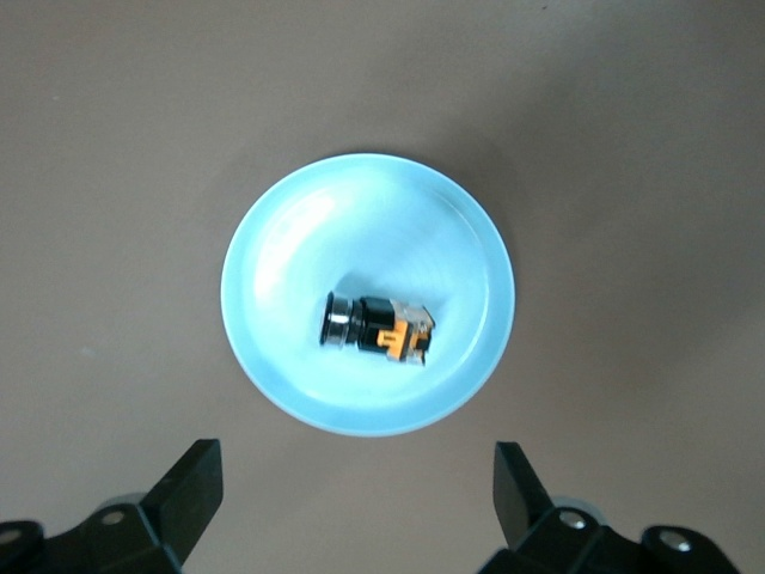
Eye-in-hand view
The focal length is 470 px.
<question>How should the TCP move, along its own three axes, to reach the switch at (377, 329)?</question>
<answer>0.5 cm right, 3.0 cm up, 11.4 cm forward.</answer>
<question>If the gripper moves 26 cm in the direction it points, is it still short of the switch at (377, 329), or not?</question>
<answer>Nope.</answer>
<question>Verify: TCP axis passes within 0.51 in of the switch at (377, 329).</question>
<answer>Nope.</answer>
